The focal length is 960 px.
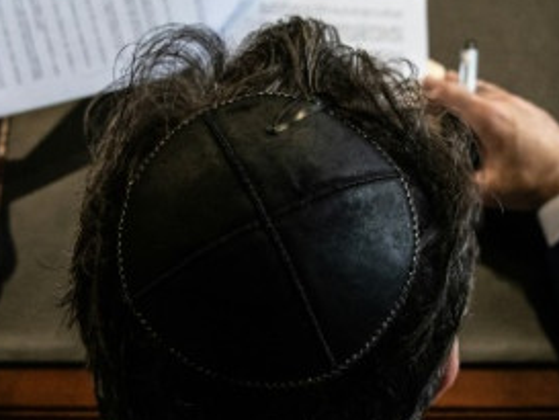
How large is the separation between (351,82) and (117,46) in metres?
0.41

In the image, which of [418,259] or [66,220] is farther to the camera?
[66,220]

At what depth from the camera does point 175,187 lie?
1.56ft

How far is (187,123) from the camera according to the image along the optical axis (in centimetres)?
50

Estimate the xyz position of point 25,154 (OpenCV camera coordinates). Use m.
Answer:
(-0.24, -0.05, 0.89)

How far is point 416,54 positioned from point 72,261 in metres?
0.50

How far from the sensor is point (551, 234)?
829 mm

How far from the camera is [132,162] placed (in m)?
0.52

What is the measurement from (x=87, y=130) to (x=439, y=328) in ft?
1.48

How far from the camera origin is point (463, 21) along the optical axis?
97cm

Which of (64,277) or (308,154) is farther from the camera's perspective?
(64,277)

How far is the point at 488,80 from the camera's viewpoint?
0.94 meters

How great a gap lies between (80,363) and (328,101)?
390 millimetres

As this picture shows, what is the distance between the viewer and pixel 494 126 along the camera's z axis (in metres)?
0.86

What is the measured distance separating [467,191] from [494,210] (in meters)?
0.35

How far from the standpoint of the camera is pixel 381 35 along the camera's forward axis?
3.11 ft

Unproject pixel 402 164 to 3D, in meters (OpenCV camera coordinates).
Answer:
(0.06, -0.02, 0.51)

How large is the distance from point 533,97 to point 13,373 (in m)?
0.54

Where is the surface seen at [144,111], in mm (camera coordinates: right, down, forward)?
(-75, -54, 538)

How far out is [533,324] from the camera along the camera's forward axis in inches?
32.3
